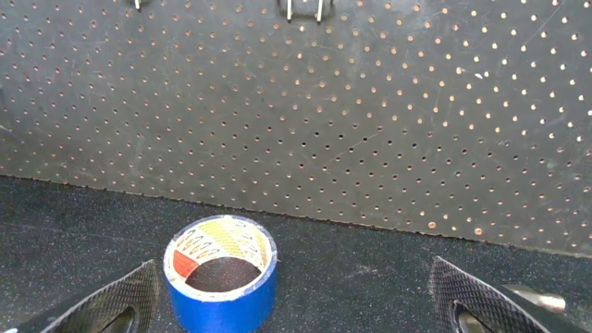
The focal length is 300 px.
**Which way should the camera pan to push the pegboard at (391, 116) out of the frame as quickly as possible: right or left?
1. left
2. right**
1. left

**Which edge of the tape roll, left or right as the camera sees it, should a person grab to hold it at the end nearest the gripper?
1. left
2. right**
2. right

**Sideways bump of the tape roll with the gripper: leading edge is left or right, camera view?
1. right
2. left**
2. left

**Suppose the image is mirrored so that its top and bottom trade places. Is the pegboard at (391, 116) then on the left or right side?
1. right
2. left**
1. right

